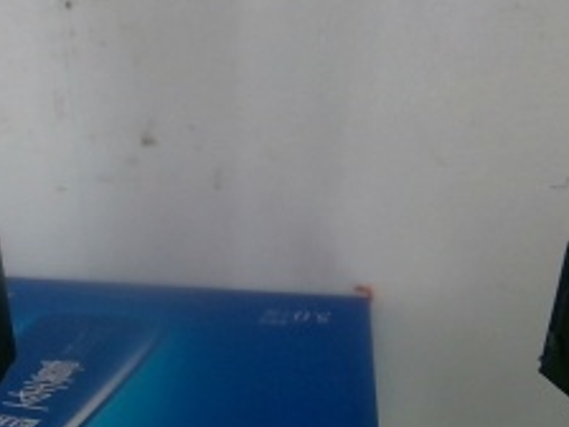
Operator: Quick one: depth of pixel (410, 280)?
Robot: Estimated at 28.6 cm.
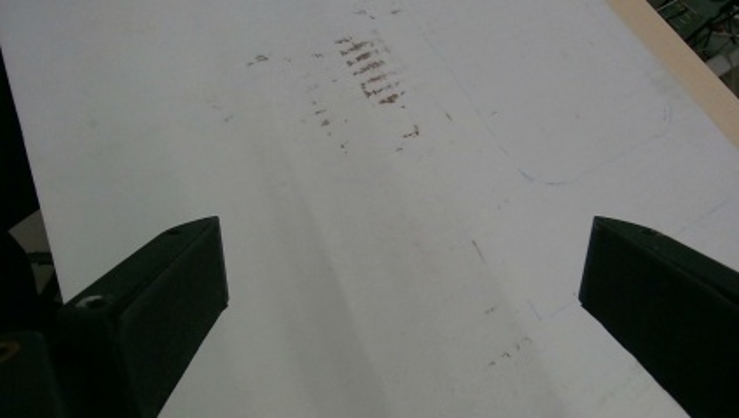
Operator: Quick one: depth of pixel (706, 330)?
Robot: Estimated at 6.6 cm.
